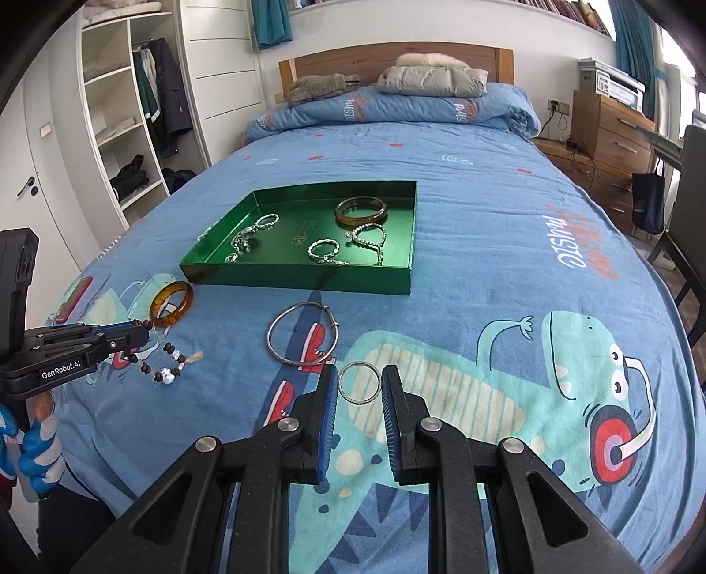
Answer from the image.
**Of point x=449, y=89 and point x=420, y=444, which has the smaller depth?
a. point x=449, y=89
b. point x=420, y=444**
b. point x=420, y=444

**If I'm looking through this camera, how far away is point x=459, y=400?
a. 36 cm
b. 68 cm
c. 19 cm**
c. 19 cm

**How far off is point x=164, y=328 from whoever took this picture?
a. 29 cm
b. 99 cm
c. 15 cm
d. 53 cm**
a. 29 cm

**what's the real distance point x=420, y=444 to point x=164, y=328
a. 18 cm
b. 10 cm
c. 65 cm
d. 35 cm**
d. 35 cm

